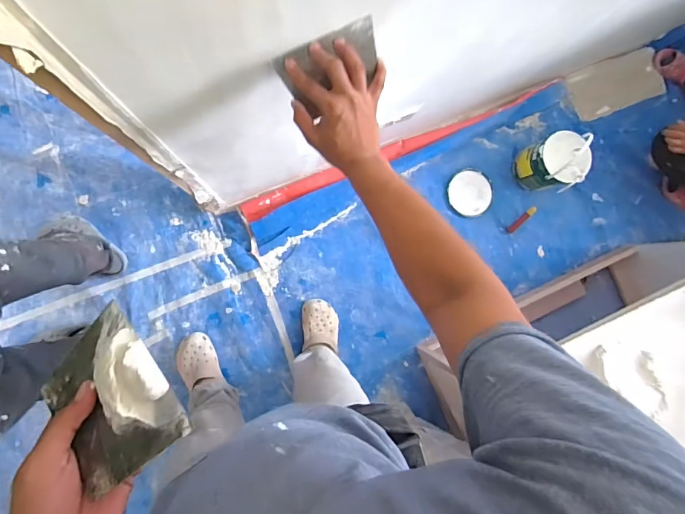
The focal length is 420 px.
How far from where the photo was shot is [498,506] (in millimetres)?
246

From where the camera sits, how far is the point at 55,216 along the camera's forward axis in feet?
4.240

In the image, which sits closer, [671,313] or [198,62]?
[198,62]

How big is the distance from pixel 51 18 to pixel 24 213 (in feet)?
3.931

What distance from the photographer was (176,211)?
1.327m

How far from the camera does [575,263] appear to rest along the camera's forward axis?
4.969 feet

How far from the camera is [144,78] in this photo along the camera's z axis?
0.462 metres

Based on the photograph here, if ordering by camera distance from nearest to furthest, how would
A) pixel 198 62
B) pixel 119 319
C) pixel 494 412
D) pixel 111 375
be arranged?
pixel 494 412
pixel 111 375
pixel 119 319
pixel 198 62

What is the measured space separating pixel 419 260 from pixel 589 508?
28.8cm

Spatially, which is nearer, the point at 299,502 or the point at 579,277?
the point at 299,502

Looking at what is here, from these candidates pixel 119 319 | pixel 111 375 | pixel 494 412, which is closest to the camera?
pixel 494 412

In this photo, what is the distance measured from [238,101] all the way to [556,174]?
1.058 metres

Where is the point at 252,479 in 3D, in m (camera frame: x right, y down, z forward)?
(-0.082, 0.203, 0.406)

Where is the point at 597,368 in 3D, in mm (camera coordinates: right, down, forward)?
(577, 247, 971)

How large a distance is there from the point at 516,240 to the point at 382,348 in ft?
1.993

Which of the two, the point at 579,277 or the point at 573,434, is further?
the point at 579,277

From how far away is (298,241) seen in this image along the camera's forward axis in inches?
54.68

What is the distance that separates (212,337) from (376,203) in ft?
3.298

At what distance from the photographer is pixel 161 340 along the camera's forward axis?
4.342 ft

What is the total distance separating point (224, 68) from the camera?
513 mm

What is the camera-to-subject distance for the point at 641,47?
1.477 metres

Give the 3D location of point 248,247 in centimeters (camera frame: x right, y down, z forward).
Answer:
(-30.2, -3.7, 136.4)

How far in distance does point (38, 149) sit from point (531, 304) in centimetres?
172.4
